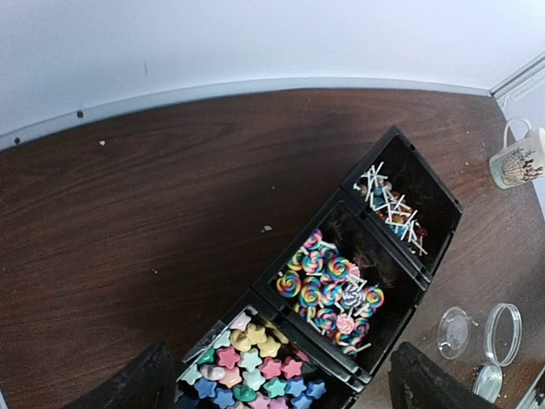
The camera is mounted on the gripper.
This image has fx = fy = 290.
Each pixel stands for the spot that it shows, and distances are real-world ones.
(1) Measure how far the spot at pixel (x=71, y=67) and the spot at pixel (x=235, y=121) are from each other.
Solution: The distance from the spot at pixel (x=71, y=67) to the spot at pixel (x=235, y=121) is 8.0 in.
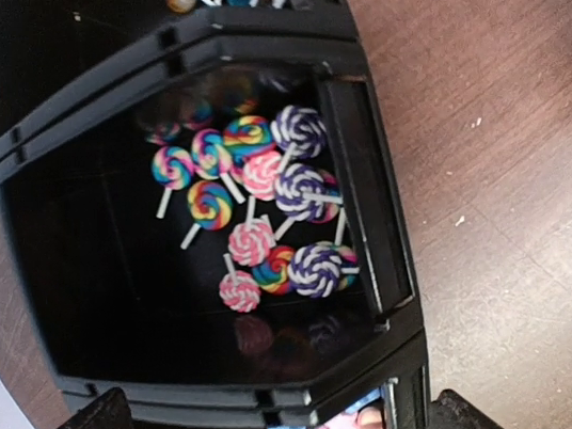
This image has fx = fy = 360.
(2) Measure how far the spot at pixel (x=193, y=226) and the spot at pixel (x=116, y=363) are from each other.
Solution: The distance from the spot at pixel (x=193, y=226) to the spot at pixel (x=116, y=363) is 3.2 in.
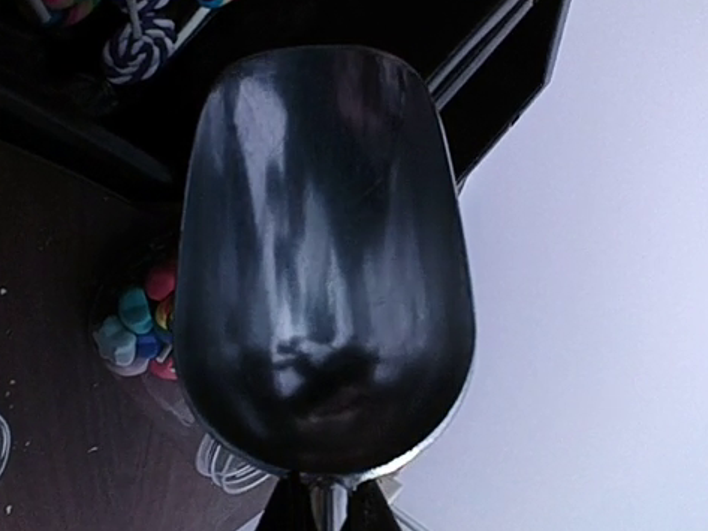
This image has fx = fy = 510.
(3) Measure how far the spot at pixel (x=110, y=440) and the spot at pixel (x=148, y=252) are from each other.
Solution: The distance from the spot at pixel (x=110, y=440) to the spot at pixel (x=148, y=252) is 5.6 in.
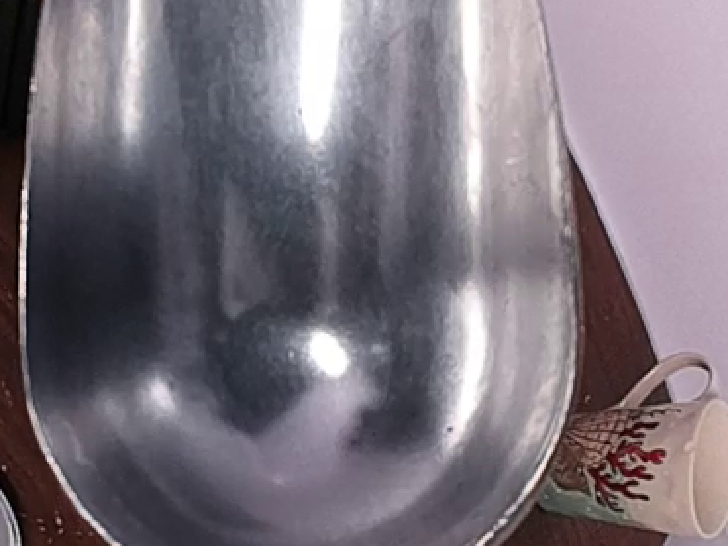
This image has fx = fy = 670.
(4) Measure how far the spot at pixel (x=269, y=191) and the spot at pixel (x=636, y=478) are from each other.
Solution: The distance from the spot at pixel (x=269, y=191) to the spot at pixel (x=636, y=478) is 14.9 in.
